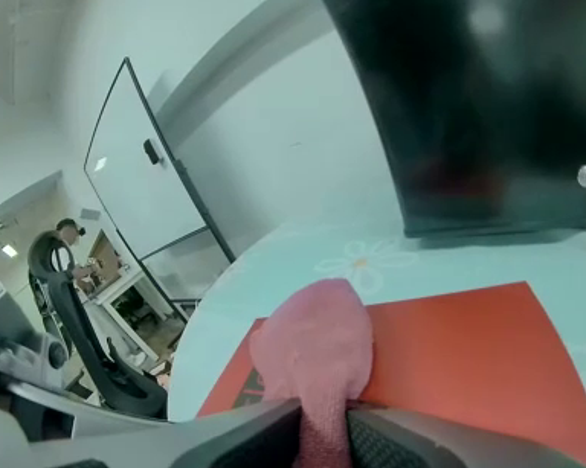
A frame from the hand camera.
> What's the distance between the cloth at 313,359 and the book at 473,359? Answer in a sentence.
Measured in 3D, the distance from the cloth at 313,359 to the book at 473,359 is 9.1 cm.
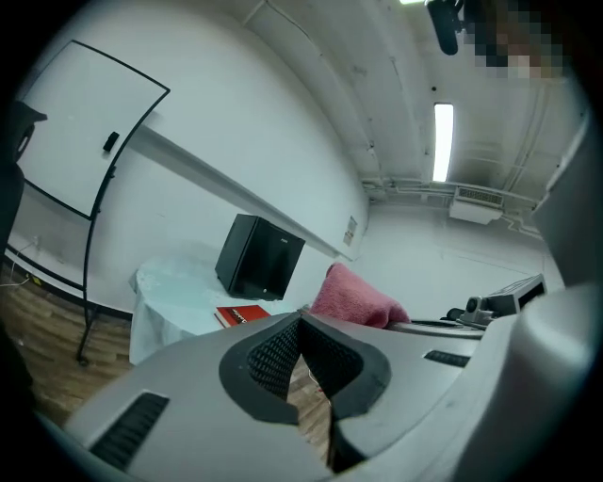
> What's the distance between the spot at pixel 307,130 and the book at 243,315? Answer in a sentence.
Measured in 3D, the distance from the spot at pixel 307,130 to the book at 243,315 is 189.9 cm.
